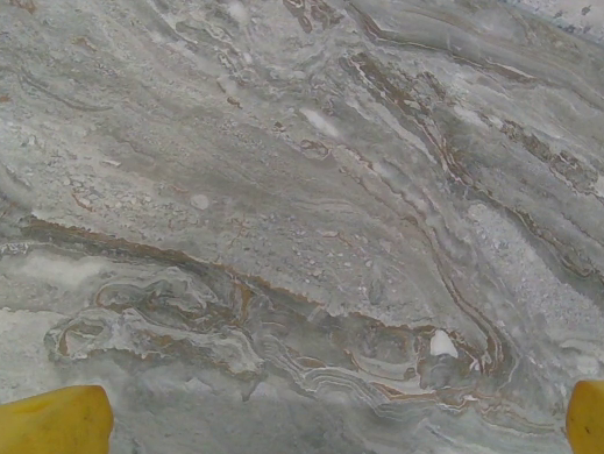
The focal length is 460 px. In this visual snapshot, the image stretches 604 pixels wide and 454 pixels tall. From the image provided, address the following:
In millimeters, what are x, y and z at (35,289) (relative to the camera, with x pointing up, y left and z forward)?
(-30, 129, 227)

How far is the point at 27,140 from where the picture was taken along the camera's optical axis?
0.847ft

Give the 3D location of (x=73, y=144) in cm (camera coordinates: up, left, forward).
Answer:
(4.6, 12.9, 26.6)

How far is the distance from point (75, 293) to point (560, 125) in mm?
465

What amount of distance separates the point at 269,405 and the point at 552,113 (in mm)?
415

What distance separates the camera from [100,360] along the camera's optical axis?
0.733 ft

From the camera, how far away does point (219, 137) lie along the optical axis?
30.3 centimetres

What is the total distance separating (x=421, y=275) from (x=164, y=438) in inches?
7.42

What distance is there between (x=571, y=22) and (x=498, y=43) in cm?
18.7

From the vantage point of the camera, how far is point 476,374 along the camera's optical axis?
293 millimetres

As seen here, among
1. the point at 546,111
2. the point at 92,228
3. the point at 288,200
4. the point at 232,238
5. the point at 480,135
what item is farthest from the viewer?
the point at 546,111

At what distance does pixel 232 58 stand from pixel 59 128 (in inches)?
5.07

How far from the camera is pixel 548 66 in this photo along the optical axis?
502 millimetres

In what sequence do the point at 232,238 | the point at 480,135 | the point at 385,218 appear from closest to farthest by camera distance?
the point at 232,238 → the point at 385,218 → the point at 480,135

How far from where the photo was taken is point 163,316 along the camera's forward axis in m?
0.242

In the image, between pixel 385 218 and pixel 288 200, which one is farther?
pixel 385 218

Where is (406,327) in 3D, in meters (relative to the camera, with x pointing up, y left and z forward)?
(-0.065, -0.068, 0.290)

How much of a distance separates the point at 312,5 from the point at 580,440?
0.390 meters

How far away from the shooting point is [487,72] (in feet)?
1.476

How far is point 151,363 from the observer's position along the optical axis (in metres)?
0.230

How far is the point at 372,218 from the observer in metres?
0.319

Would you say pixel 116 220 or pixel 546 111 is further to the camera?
pixel 546 111

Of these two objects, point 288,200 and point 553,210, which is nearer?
point 288,200
